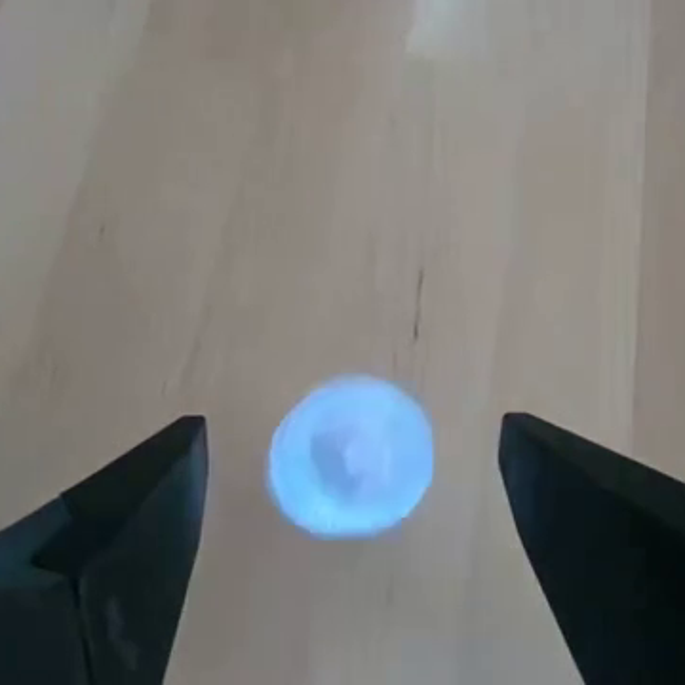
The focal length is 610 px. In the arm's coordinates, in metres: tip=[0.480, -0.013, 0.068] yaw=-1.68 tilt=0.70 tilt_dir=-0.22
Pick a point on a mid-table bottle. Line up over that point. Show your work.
Mid-table bottle: at (351, 457)
Going straight down, the gripper lands at: (361, 444)
Gap right in the picture: about -0.002 m
Gap up in the picture: about -0.002 m
Picture right, in the arm's axes = (cos(yaw), sin(yaw)) = (cos(-1.68), sin(-1.68)) = (-0.109, -0.994)
Picture up, in the arm's axes = (-sin(yaw), cos(yaw)) = (0.994, -0.109)
Move = gap right * picture right + gap up * picture up = -0.002 * (-0.109, -0.994) + (-0.002) * (0.994, -0.109) = (-0.002, 0.002) m
Goal = tip + move = (0.480, -0.013) + (-0.002, 0.002) = (0.478, -0.011) m
Distance to move = sqrt((-0.002)^2 + 0.002^2) = 0.003 m
Lined up to begin with (within 0.02 m)? 0.003 < 0.02, so yes
